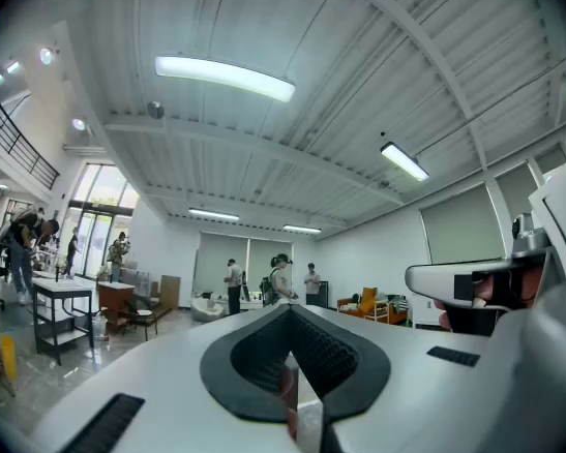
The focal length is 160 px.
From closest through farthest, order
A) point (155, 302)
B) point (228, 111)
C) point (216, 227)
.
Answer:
point (228, 111), point (155, 302), point (216, 227)

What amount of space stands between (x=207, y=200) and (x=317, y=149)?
8.565 ft

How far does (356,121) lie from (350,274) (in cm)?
425.6

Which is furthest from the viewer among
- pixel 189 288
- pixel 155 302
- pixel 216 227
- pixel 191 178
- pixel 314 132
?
pixel 216 227

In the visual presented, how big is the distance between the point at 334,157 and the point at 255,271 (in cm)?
455.6

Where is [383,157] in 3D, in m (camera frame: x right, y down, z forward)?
(1.540, -1.069, 2.032)

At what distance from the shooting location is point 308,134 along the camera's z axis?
1819mm

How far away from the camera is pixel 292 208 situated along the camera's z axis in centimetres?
404.2

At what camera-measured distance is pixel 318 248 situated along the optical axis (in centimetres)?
620.3

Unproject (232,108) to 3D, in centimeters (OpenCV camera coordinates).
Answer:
(-58.2, -133.4, 147.5)

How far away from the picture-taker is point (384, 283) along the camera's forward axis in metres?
3.417

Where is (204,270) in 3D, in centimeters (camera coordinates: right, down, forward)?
(-260.7, 145.4, 479.5)

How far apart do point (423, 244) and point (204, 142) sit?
4594mm

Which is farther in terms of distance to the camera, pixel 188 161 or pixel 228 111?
pixel 188 161

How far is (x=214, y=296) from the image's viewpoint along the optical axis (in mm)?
4604

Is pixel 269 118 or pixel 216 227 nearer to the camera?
pixel 269 118

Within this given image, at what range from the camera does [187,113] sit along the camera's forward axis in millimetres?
1469

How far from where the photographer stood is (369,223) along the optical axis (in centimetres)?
416.0

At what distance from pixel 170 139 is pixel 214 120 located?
806mm

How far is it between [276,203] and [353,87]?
2906mm

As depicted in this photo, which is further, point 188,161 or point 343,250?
point 343,250

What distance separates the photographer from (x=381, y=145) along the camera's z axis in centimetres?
181.9

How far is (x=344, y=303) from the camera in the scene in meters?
3.974
